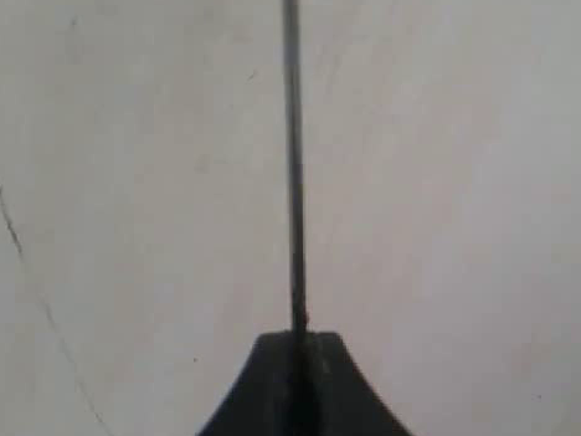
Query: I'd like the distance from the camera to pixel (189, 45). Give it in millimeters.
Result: Approximately 265 millimeters.
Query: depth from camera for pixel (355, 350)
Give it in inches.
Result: It's about 11.9 inches away.
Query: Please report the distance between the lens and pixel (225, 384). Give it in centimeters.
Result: About 32.3 centimeters.
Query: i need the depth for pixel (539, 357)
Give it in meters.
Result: Roughly 0.290 meters from the viewpoint.
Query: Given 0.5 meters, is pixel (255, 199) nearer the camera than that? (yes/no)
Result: yes
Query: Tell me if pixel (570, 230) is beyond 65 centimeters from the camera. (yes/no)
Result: no
